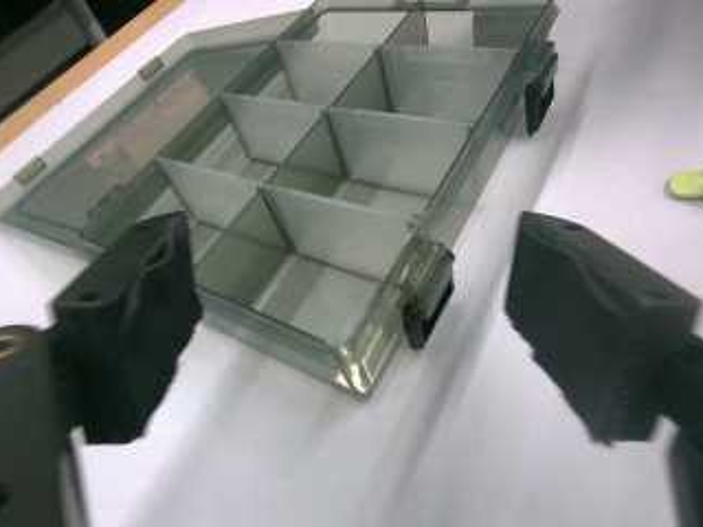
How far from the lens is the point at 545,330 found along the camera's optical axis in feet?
0.310

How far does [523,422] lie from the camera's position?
148 millimetres

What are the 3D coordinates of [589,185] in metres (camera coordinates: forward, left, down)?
(0.201, -0.097, -0.032)

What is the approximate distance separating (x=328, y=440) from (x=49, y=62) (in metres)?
1.913

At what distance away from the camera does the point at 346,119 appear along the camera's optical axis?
199 millimetres

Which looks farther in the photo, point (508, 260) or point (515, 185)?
point (515, 185)

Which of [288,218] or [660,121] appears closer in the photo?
[288,218]

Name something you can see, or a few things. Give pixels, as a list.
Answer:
- box (317, 187)

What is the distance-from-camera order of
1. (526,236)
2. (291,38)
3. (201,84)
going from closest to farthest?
(526,236) < (291,38) < (201,84)

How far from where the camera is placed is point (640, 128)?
0.215 m

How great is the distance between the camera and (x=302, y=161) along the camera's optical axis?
19.5 centimetres

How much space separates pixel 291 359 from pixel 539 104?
15.3 centimetres

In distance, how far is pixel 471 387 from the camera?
15.8 centimetres

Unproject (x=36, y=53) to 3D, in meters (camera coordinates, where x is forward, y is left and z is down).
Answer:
(1.525, 1.059, -0.706)

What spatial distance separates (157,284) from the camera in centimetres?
8.4

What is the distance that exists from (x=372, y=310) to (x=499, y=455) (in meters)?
0.059

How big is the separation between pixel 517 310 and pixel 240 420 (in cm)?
10.8

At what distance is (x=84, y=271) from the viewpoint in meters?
0.080
